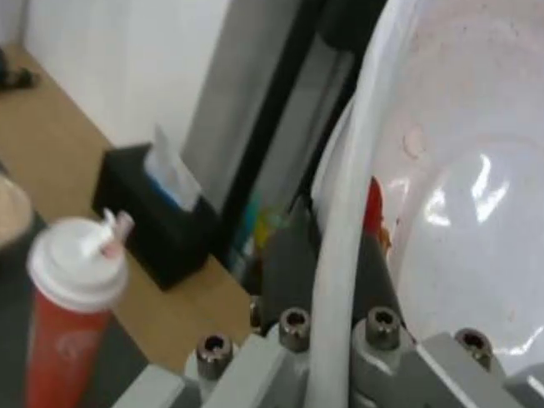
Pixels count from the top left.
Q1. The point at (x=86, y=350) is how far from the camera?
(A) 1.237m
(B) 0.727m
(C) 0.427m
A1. C

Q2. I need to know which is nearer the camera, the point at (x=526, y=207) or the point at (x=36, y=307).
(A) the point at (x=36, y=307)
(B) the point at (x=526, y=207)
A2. B

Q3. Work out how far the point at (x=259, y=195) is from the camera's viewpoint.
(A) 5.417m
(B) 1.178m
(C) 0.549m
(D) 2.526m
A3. B

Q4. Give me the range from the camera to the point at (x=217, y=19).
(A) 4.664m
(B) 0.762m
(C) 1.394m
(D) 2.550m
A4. B

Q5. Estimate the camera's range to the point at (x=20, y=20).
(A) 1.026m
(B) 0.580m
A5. A

